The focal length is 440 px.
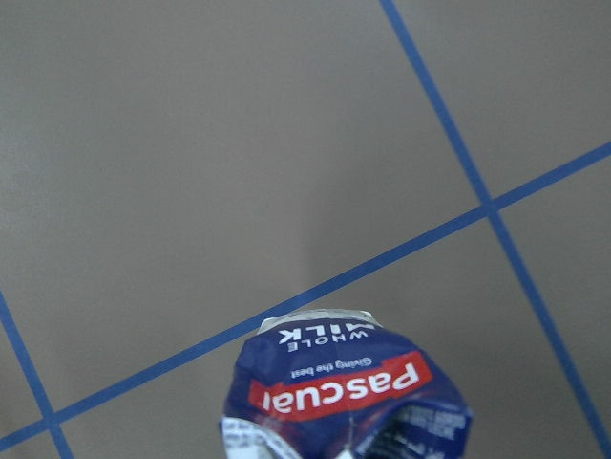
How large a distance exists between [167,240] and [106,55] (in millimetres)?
168

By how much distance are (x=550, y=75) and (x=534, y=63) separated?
0.016 meters

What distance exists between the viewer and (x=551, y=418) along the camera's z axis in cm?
35.6

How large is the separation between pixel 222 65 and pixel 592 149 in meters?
0.315

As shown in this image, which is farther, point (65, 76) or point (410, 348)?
point (65, 76)

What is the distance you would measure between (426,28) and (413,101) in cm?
6.4

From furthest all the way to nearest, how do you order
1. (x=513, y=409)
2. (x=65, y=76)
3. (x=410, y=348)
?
(x=65, y=76) → (x=513, y=409) → (x=410, y=348)

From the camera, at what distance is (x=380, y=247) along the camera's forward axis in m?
0.367

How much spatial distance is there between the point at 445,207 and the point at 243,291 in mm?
180

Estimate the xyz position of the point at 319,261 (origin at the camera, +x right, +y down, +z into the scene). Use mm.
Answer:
(11, 24, 368)

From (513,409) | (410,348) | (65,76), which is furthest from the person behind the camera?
(65,76)

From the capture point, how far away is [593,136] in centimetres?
36.5

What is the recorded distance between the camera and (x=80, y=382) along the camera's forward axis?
1.213ft

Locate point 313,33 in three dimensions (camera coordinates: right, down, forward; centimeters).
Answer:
(0.6, -16.7, 37.6)

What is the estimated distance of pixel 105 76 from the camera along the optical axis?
1.245 feet

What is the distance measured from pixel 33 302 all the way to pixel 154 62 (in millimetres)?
227

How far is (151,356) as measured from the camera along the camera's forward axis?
36.9cm

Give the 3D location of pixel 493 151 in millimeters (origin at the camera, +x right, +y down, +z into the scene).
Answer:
(155, -66, 367)

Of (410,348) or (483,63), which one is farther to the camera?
(483,63)

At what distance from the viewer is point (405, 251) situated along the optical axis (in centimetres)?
36.6

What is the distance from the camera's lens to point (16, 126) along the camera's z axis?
38.0 cm

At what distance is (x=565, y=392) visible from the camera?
357 millimetres
